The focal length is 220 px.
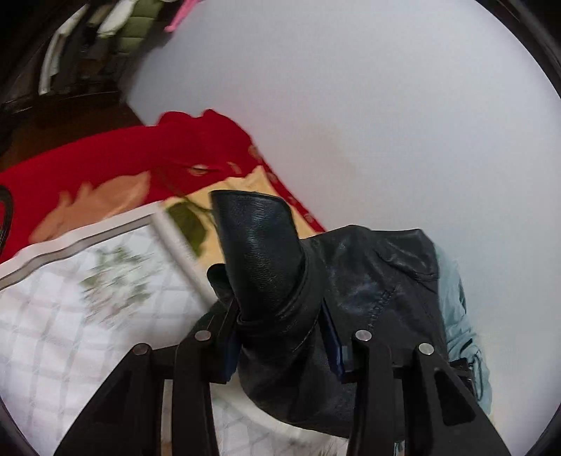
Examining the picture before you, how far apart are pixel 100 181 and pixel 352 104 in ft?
2.926

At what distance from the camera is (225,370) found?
0.212 ft

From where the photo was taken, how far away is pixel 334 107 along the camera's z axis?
76.8 cm

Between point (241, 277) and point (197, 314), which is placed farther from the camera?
point (197, 314)

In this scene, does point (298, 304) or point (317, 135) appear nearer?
point (298, 304)

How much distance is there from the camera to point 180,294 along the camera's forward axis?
1.240 feet

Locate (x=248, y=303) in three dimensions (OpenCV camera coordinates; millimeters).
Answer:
(-13, 28, 87)

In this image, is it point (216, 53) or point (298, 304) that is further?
point (216, 53)

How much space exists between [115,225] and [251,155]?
68.8 centimetres

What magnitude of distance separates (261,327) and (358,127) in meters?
0.903

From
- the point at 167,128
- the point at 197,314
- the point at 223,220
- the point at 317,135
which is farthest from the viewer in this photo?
the point at 317,135

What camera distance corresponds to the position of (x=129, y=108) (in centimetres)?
100.1

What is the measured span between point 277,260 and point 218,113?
3.418ft

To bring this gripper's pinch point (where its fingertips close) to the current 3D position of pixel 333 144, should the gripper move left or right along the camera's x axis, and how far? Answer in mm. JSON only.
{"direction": "right", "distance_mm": 229}

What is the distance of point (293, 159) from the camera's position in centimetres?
92.5

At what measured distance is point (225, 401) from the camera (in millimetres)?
297

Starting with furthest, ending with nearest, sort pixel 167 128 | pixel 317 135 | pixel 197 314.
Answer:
1. pixel 317 135
2. pixel 167 128
3. pixel 197 314

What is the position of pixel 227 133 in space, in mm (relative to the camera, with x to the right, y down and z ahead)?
(-228, -441, 851)

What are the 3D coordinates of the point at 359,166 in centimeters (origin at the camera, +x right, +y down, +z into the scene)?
(33.9, -29.0, 84.6)

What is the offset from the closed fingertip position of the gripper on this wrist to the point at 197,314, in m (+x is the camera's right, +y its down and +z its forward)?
(-0.158, 0.118, 0.251)

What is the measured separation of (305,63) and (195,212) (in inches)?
30.20

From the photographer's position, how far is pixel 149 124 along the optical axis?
1.045 meters

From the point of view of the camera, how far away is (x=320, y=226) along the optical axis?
1.015 metres

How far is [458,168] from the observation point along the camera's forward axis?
67.3 cm

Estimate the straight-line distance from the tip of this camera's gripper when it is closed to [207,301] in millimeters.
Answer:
337

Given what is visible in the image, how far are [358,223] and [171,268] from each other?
31.93 inches

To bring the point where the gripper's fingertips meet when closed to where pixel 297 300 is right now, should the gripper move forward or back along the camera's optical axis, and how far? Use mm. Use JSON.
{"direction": "back", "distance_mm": 43}
